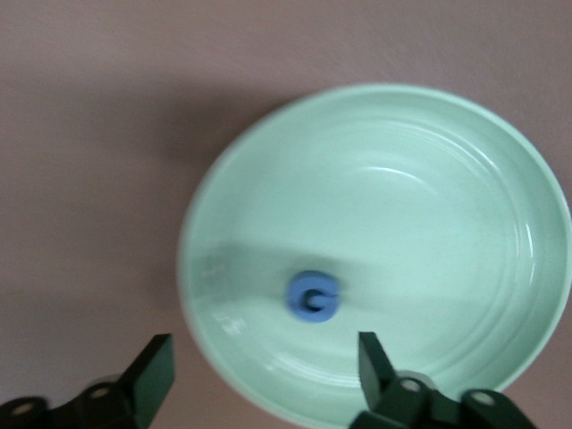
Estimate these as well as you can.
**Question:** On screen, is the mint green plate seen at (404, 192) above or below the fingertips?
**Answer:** above

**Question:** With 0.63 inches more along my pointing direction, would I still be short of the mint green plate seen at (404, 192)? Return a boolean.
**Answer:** true

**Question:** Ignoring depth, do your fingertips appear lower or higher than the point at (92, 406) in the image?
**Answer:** higher

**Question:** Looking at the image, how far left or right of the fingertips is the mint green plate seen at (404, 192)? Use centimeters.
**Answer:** 7.4 right

